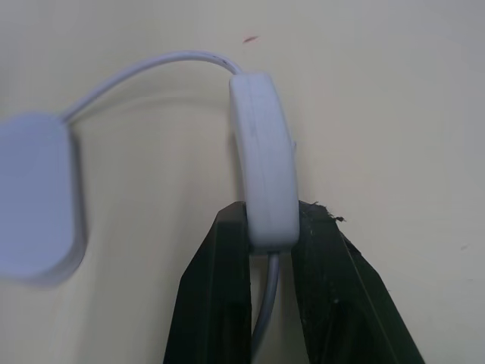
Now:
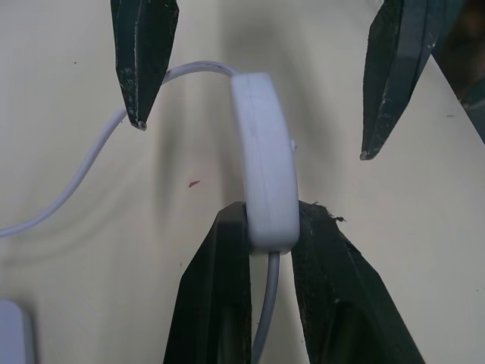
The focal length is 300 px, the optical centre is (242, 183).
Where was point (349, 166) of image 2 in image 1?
[422, 37]
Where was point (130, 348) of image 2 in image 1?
[167, 193]
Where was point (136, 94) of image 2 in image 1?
moved
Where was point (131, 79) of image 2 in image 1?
moved
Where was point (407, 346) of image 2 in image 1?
on the gripper
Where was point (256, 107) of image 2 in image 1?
moved
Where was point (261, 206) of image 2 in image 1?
moved
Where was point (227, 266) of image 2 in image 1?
on the gripper
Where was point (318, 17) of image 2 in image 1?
out of view
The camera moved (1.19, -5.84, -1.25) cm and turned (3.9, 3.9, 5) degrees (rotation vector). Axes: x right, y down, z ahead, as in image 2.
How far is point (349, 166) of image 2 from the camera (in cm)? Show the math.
In image 1: (422, 37)
Lens distortion: small
Without the rotation = (422, 37) rotated by (-3.9, -3.9, -5) degrees = (379, 53)
Parallax in y = 53 - 166 = -113 px
Pixels from centre = 53 - 183 = -130 px
Depth = (focal length * move down - pixels from centre * move ahead) / parallax = (300 * (-5.84) - (-130) * (-1.25)) / (-113) = (-1752 - 162.5) / (-113) = -1914.5 / (-113) = 16.9 cm
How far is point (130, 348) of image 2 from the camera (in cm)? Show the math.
In image 1: (167, 193)
Lens distortion: small
Without the rotation = (167, 193) rotated by (-3.9, -3.9, -5) degrees = (147, 221)
Parallax in y = 221 - 348 = -127 px
Pixels from centre = 221 - 183 = 38 px
Depth = (focal length * move down - pixels from centre * move ahead) / parallax = (300 * (-5.84) - 38 * (-1.25)) / (-127) = (-1752 - (-47.5)) / (-127) = -1704.5 / (-127) = 13.4 cm
